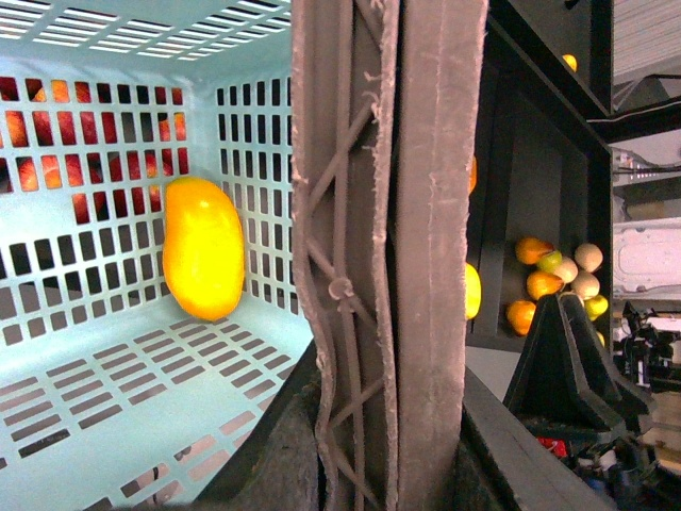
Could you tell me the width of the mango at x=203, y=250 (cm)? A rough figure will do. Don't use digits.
six centimetres
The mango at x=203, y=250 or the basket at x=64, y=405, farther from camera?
the mango
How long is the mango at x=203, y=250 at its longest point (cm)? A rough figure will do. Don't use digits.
eleven centimetres
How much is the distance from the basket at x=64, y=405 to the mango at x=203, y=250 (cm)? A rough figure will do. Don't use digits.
thirteen centimetres
